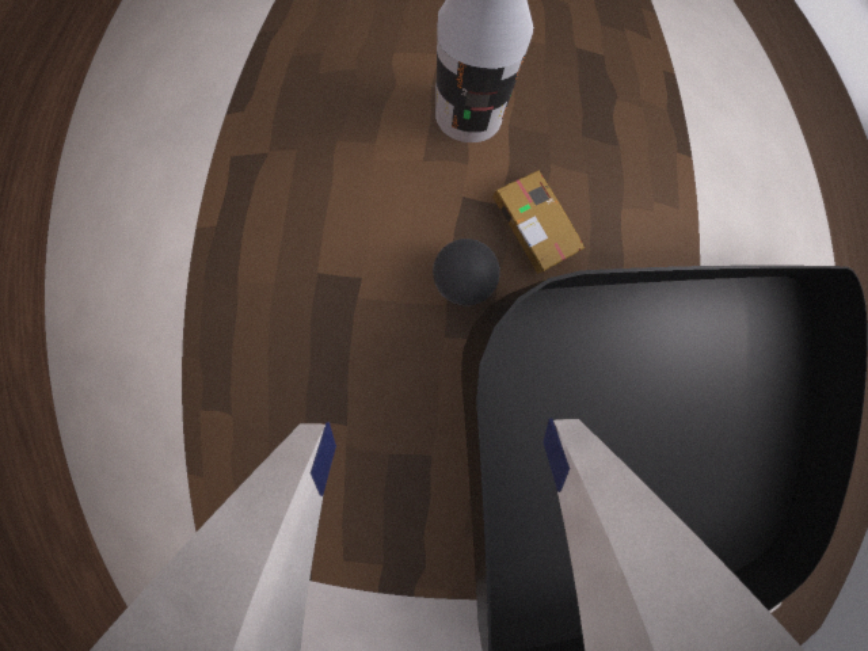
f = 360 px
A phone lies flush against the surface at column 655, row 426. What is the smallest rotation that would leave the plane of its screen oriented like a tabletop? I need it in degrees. 0
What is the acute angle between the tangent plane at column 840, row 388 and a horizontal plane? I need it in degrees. 90
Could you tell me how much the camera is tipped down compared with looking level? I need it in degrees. 89
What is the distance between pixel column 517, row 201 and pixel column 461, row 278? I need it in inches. 2.8
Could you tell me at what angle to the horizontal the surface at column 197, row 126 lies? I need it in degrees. 0
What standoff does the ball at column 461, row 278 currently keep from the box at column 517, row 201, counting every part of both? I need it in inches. 1.0
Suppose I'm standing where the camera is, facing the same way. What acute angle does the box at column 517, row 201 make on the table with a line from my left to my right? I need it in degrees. 61
